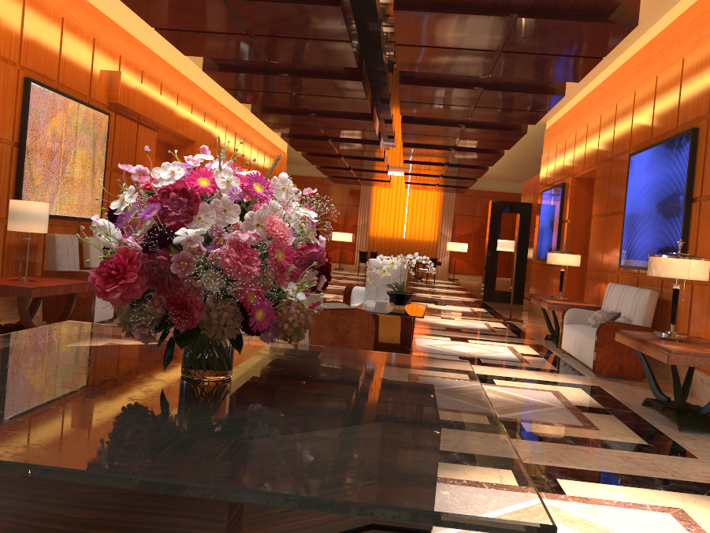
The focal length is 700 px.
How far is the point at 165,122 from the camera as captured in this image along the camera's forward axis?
1104 centimetres

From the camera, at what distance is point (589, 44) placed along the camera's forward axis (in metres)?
6.77

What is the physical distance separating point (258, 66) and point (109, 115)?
2091 millimetres

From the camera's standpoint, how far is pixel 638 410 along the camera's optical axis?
571cm

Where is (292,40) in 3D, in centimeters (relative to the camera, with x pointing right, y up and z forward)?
(-68, 245, 753)

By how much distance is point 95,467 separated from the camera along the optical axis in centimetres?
117

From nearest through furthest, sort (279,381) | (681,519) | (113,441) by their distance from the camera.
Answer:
(113,441) < (279,381) < (681,519)

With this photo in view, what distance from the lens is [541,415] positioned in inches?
205

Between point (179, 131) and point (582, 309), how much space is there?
23.3 ft

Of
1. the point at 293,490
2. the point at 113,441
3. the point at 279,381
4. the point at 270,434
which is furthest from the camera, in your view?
the point at 279,381

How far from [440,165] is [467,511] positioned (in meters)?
17.0

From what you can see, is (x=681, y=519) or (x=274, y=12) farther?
(x=274, y=12)

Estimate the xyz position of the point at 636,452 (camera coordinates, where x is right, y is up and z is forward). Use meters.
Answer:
(1.76, -1.16, 4.39)

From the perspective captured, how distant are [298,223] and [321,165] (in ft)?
59.1

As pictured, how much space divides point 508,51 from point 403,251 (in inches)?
846

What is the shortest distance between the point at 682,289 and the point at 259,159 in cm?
1339

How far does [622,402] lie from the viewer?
19.6ft

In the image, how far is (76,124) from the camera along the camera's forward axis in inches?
331

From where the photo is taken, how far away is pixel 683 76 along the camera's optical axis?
7378 mm

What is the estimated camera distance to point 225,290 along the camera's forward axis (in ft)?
5.92

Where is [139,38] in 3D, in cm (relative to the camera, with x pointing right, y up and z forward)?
(-318, 337, 1024)

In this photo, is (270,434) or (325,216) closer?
(270,434)

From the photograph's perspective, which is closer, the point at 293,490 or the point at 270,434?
the point at 293,490
